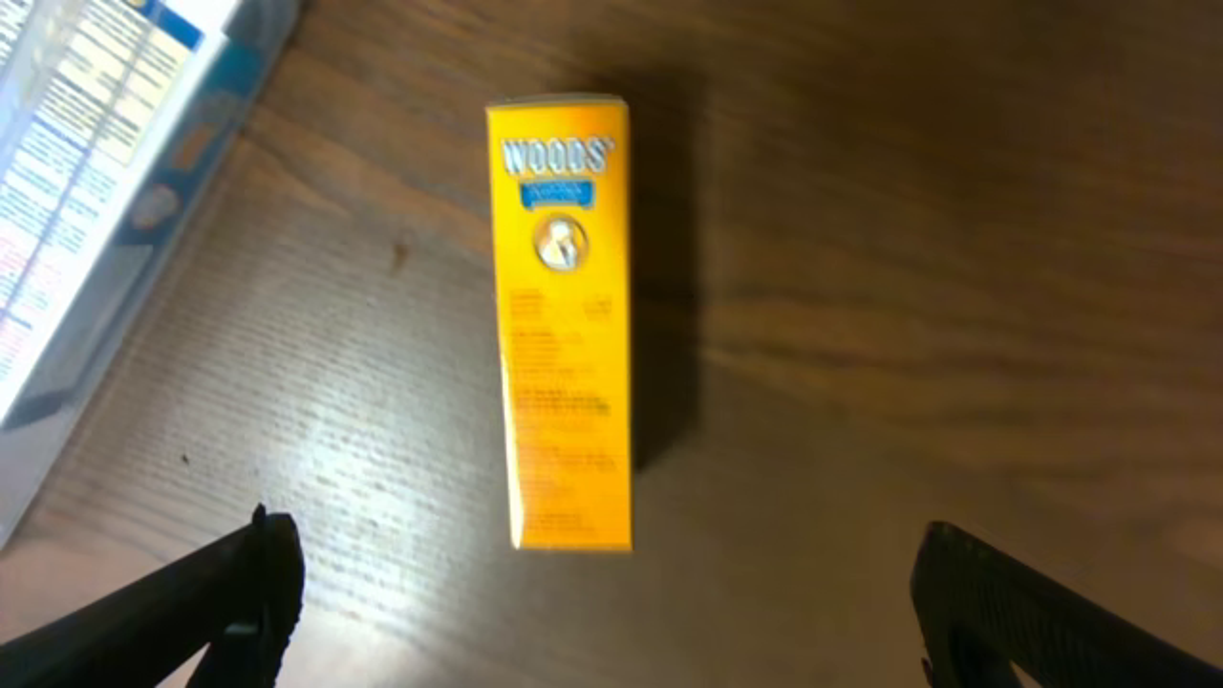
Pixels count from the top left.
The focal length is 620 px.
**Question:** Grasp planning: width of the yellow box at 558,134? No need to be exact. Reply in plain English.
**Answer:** Around 4 cm across.

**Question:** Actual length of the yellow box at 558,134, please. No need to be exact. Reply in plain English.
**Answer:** 14 cm.

